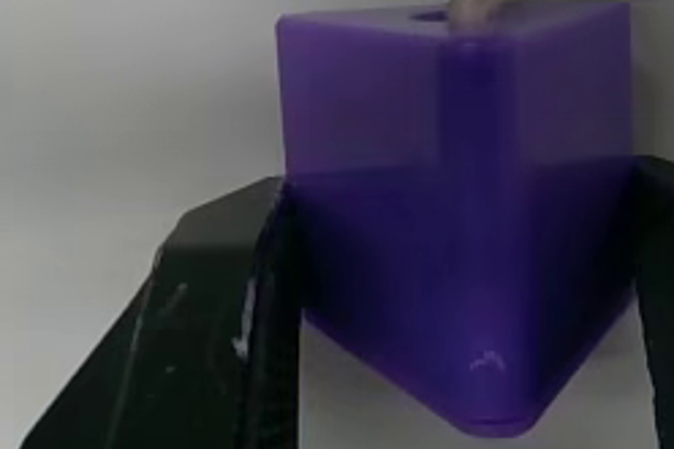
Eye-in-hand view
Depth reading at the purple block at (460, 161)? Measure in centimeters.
7.8 cm, roughly.
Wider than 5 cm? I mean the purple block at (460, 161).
No
